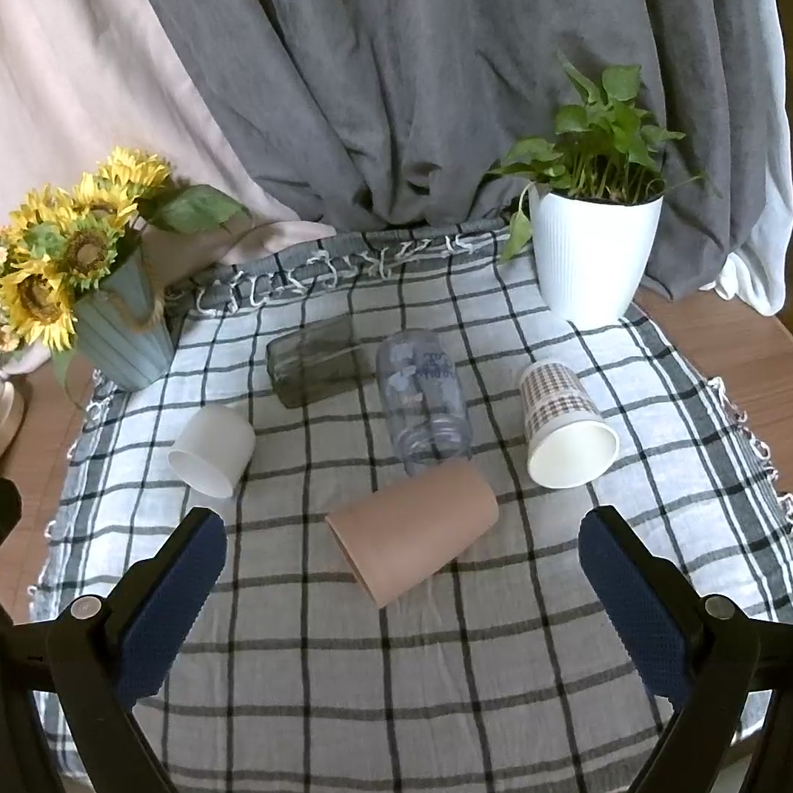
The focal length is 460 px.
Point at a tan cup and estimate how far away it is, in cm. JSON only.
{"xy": [413, 527], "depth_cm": 28.2}
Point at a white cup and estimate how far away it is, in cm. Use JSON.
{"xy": [211, 450], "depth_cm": 35.6}
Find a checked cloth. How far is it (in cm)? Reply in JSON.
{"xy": [491, 694], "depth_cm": 24.7}
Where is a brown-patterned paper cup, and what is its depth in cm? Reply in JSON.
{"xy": [573, 443], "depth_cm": 31.8}
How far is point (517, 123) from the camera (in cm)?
50.2
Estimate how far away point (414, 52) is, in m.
0.370
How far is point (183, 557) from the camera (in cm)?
8.6
